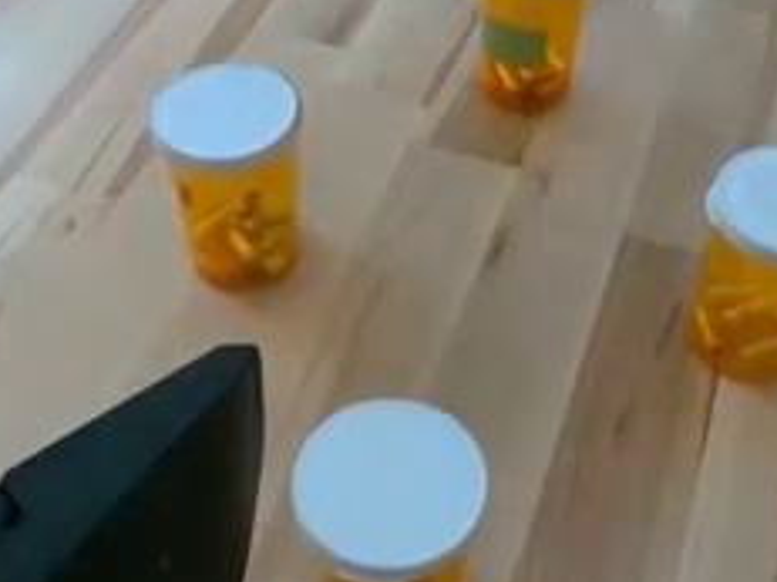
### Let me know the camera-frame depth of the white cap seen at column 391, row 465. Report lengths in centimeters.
~25.3 cm

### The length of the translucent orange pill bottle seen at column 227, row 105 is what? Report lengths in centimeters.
~7.4 cm

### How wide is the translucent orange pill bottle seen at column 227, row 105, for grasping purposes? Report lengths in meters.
~0.039 m

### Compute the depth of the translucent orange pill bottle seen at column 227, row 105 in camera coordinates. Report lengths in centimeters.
~33.7 cm

